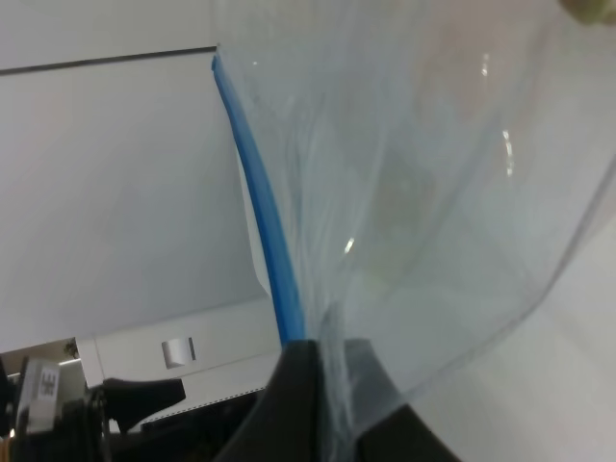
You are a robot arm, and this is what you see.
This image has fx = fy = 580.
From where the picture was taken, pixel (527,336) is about 24.0 centimeters away.
